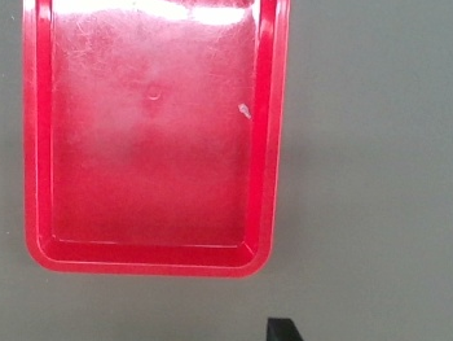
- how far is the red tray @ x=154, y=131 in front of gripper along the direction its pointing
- Projected onto the approach axis, the distance from the fingertips to the red tray @ x=154, y=131 comes to 15.2 inches.
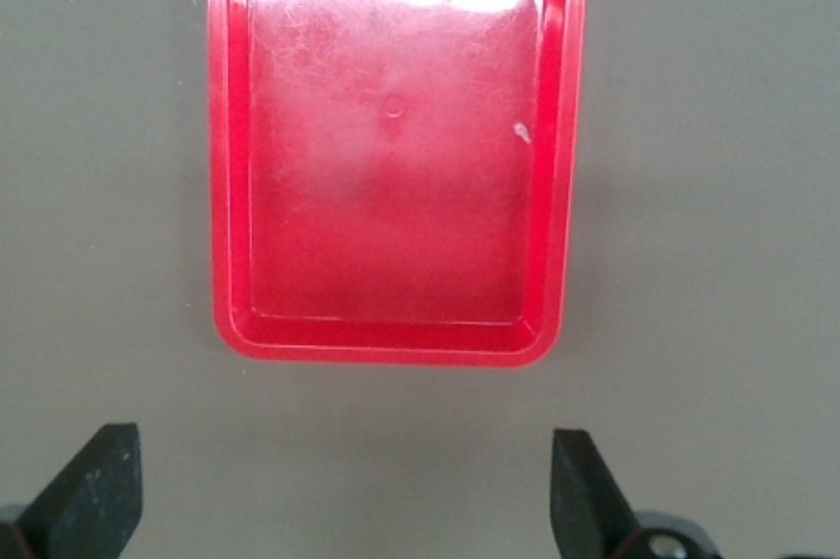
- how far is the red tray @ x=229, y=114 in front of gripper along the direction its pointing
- Projected onto the approach axis, the distance from the fingertips to the red tray @ x=229, y=114 comes to 13.9 inches.
